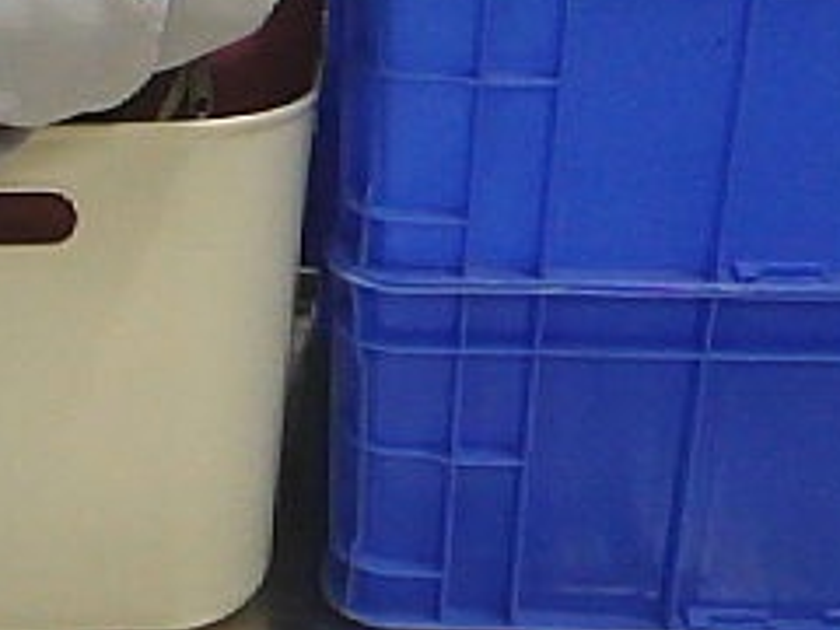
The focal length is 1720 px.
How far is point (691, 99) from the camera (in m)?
0.622
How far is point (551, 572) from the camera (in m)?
0.708
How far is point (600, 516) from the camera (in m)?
0.698
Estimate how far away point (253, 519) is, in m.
0.703
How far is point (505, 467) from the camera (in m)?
0.686
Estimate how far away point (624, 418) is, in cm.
67.8
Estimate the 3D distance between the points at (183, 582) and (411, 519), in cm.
9.6
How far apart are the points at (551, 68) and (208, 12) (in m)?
0.138
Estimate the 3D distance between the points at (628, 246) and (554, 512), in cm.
11.8
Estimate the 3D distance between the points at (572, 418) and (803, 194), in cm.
12.1
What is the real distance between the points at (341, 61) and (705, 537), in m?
0.244
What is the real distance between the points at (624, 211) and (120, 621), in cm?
26.1
